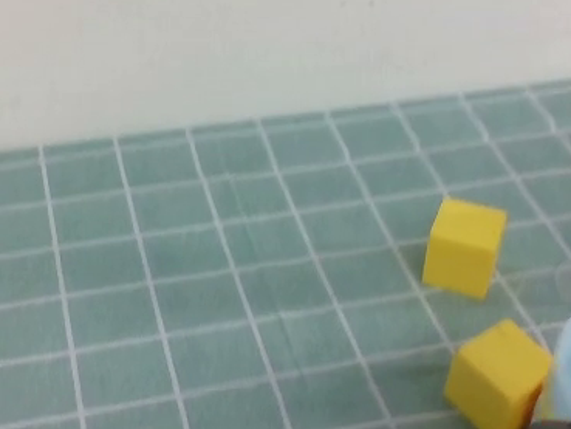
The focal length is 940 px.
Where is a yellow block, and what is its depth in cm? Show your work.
Location: (499, 372)
Edges: (466, 414), (536, 344)
Size in the image = √((536 − 466)² + (414 − 344)²) = 99 px
Actual size ≈ 4.8 cm
Depth = focal length × actual size ÷ size in the image = 940 × 4.8 ÷ 99 = 45.6 cm
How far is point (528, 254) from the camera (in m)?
0.563
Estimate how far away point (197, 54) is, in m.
0.628
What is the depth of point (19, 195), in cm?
60.2
